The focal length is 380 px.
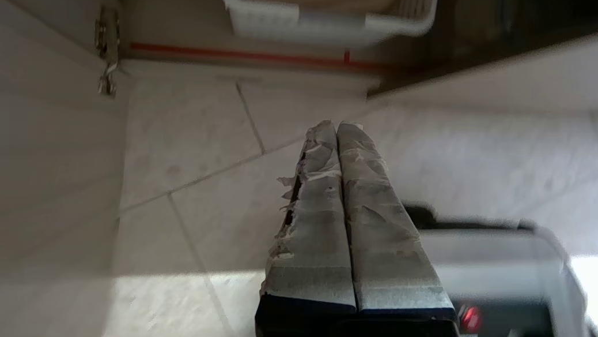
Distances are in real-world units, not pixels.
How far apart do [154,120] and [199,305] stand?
0.342 m

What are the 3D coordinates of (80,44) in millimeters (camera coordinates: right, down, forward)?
(-232, -132, 394)

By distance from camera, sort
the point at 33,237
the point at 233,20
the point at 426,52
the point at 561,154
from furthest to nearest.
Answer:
the point at 561,154
the point at 426,52
the point at 233,20
the point at 33,237

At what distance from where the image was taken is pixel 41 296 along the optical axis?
1.212ft

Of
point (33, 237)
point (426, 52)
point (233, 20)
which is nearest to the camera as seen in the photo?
point (33, 237)

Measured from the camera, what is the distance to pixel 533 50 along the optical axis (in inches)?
11.49

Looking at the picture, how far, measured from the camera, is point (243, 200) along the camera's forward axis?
27.03 inches

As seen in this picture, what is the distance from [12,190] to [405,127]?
24.72 inches

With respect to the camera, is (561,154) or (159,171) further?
(561,154)

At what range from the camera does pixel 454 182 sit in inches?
30.10

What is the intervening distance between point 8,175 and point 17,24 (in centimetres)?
11.4

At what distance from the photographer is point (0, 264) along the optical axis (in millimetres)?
293

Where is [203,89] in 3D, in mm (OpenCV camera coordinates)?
(-169, -139, 657)

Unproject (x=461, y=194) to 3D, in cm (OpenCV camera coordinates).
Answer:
(33.7, 5.3, 76.8)

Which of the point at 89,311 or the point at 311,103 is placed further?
the point at 311,103

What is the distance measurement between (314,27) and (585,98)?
0.413m

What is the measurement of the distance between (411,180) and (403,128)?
10.5 cm

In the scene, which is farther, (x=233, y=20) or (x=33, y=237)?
(x=233, y=20)

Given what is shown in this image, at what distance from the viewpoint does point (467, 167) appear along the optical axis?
2.517 ft

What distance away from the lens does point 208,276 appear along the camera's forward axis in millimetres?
685

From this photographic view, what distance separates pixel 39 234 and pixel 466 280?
502 mm

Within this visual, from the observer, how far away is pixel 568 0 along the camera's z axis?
46.6cm

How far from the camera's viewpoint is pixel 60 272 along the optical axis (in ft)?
1.339
